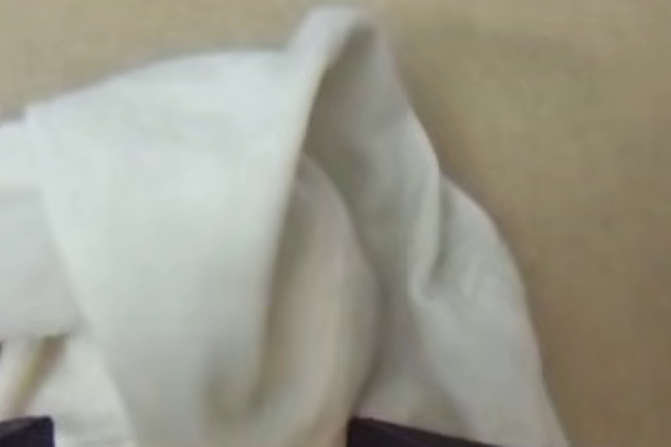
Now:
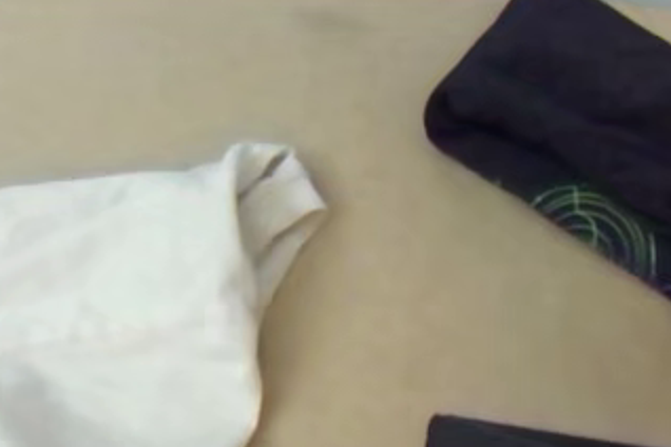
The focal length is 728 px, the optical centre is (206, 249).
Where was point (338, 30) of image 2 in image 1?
[556, 80]
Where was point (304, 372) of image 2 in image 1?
out of view
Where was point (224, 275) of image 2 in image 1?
out of view
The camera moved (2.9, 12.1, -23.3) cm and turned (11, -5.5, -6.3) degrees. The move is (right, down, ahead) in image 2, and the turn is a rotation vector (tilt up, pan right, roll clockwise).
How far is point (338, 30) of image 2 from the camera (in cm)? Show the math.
In image 1: (556, 80)
Lens distortion: too large to triangulate
Depth: about 38.7 cm
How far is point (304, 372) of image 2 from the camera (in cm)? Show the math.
In image 1: out of view, so can't triangulate
Depth: about 28.2 cm
